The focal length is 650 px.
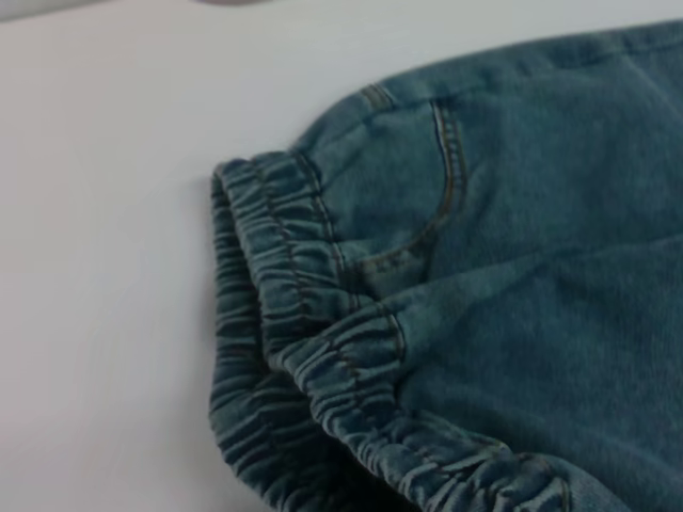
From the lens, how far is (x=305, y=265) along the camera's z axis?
0.285 metres

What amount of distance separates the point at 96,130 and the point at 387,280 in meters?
0.168

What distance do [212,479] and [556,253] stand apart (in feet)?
0.592

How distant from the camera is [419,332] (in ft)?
0.878

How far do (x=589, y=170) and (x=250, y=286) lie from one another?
180 mm

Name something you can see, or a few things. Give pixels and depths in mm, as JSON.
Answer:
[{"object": "ruched waistband", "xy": [310, 353], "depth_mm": 249}]

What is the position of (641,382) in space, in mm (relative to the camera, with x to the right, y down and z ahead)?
(129, 52, 275)

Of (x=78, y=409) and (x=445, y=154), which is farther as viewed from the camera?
(x=445, y=154)

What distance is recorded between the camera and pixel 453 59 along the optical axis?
1.178 feet

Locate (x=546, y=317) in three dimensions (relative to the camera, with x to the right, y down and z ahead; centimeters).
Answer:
(9.3, 2.5, 28.5)

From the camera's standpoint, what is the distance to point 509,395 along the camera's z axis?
0.267m

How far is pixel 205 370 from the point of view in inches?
10.97

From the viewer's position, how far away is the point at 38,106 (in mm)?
340

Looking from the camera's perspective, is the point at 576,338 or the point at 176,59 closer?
the point at 576,338

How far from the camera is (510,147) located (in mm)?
333

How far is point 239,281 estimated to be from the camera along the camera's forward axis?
0.290m

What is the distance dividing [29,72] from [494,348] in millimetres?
278
